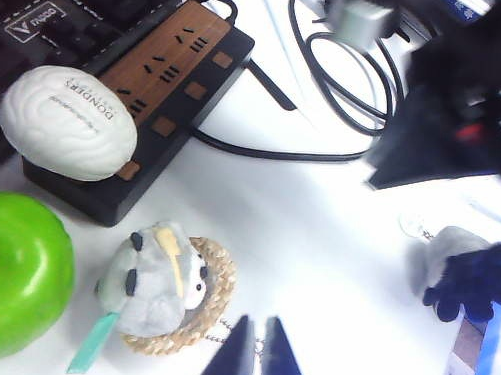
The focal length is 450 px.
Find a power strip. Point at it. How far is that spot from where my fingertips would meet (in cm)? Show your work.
Where the fingertips would meet: at (260, 324), depth ≈ 9.5 cm
Power strip: at (179, 71), depth ≈ 35.3 cm
Forward = object depth - fingertip depth = 35.3 - 9.5 = 25.8 cm
Right of the fingertips ≈ -8.8 cm
Down from the fingertips ≈ -9.3 cm
Straight-line distance = √(forward² + right² + down²) = √(25.8² + (-8.8)² + (-9.3)²) = 28.8 cm
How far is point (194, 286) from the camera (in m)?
0.255
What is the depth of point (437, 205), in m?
0.450
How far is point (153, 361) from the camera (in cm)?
27.5
